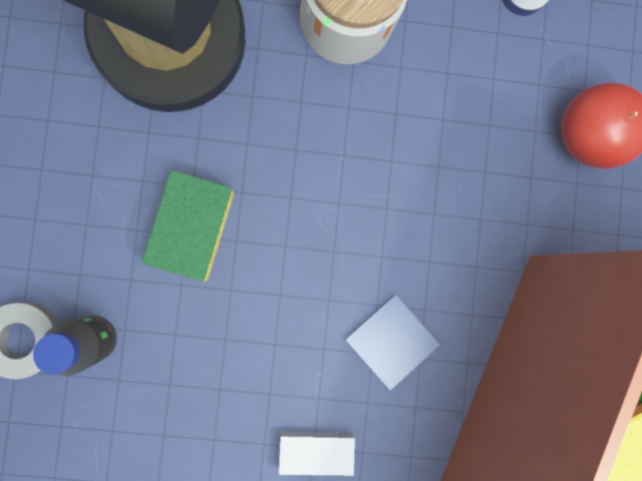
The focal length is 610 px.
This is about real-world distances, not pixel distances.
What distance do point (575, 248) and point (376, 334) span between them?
0.694 feet

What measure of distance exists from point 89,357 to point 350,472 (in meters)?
0.248

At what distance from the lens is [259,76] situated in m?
0.578

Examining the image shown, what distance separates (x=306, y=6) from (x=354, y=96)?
0.329ft

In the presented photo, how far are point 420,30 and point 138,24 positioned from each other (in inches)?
11.93

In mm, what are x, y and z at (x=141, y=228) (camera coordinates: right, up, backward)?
(-165, 11, -563)

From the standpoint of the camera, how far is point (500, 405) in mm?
519

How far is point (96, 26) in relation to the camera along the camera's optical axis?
1.750 feet

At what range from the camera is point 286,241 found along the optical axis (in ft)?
1.880

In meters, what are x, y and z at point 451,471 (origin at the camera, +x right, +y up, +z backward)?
(0.119, -0.210, -0.557)

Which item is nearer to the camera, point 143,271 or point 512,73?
point 143,271

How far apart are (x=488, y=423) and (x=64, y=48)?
508 mm

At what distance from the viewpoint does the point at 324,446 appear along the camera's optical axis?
21.60 inches

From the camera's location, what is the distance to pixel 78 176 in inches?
22.07

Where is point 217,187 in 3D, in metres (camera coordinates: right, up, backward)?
(-0.091, 0.046, -0.538)

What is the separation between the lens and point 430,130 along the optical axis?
1.932 feet

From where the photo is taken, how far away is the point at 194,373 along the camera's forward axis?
56.1 cm

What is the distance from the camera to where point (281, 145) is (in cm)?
57.7

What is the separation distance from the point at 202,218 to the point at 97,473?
0.249 metres
